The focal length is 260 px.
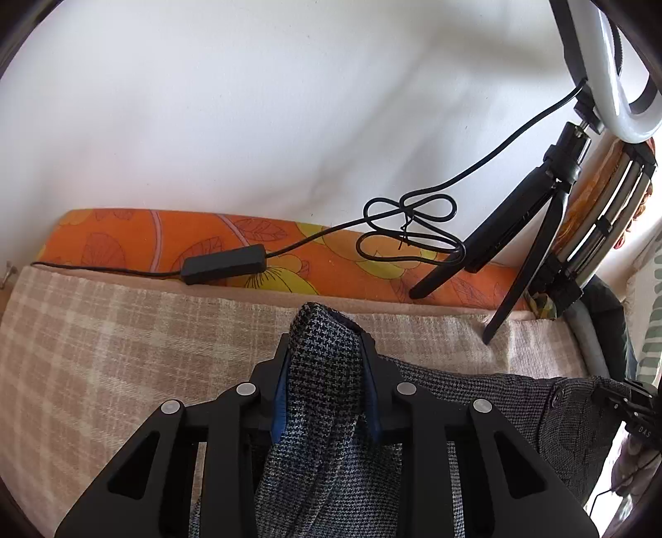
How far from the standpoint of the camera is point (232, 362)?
5.41 inches

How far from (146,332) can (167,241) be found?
0.303ft

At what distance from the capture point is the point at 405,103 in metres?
0.168

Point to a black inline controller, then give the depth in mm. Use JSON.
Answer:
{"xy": [225, 269], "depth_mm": 169}

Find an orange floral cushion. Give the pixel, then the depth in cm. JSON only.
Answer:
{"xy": [137, 244], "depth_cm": 17.7}

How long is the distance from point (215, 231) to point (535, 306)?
39.5 cm

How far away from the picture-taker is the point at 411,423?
5.9 centimetres

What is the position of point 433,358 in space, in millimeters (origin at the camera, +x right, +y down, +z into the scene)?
(81, 64, 174)

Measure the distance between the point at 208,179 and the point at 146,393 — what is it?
184 mm

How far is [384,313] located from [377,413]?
12.9 cm

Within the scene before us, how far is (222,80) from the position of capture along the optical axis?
140 millimetres

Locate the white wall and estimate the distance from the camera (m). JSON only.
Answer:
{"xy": [248, 103], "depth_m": 0.159}

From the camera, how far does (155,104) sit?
14.0 cm

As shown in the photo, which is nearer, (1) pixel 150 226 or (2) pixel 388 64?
(2) pixel 388 64

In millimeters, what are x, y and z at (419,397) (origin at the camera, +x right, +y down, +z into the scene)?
(29, 38, 69)

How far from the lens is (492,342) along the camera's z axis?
197 mm

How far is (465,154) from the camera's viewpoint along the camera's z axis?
0.201 meters

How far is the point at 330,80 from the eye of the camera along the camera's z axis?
0.500 ft

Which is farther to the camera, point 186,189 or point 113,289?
point 186,189

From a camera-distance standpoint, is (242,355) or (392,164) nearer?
(242,355)
